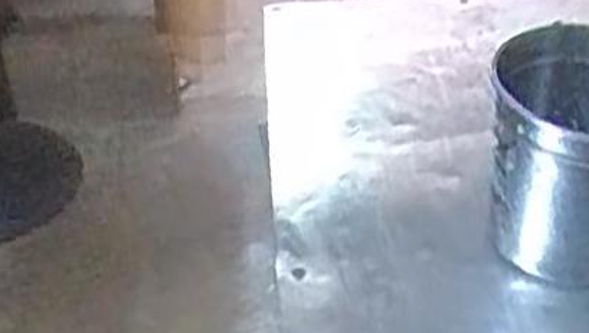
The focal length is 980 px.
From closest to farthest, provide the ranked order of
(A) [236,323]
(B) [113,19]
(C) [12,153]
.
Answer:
1. (A) [236,323]
2. (B) [113,19]
3. (C) [12,153]

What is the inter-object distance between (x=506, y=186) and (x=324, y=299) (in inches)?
5.69

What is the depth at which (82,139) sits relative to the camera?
2199 millimetres

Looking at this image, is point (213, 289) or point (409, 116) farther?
point (213, 289)

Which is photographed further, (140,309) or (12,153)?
(12,153)

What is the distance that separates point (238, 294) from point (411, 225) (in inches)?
41.17

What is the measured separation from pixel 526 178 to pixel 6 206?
1775mm

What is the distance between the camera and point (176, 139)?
2116 millimetres

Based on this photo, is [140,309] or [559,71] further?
[140,309]

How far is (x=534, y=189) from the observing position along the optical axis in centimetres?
65.4

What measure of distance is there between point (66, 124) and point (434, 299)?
162.6 centimetres

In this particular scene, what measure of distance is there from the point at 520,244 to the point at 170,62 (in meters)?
1.493

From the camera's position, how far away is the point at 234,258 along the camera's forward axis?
5.884 feet

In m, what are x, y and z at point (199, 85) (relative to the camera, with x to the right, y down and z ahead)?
(-0.206, -0.174, 2.119)

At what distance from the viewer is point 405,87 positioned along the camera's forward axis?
2.850 ft

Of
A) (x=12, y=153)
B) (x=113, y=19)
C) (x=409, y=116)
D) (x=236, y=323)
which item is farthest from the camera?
(x=12, y=153)

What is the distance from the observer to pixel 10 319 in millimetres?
1681

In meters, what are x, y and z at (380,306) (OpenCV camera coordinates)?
(0.059, 0.095, 0.665)

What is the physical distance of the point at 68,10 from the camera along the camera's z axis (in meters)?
2.041

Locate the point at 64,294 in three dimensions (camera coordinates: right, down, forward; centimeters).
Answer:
(-41.3, 23.0, 174.0)

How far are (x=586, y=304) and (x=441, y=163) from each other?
172 mm

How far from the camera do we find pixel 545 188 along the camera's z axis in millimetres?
649

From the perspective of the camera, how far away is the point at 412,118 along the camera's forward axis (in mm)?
828
